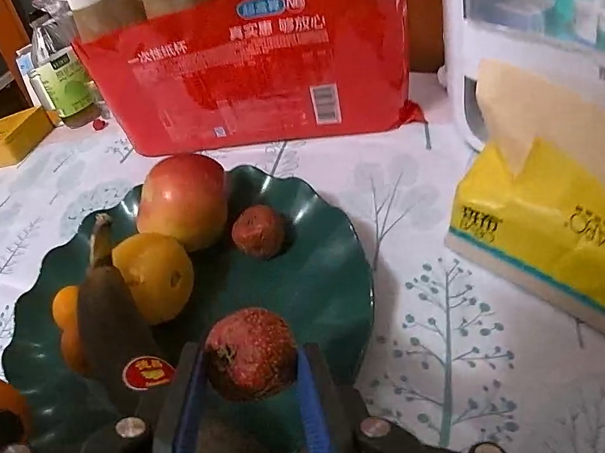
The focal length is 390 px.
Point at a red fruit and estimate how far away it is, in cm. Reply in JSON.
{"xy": [253, 356], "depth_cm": 11.5}
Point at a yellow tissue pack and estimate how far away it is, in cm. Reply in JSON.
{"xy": [558, 243], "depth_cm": 15.2}
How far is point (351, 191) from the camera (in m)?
0.280
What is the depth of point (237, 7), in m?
0.238
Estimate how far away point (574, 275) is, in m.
0.151
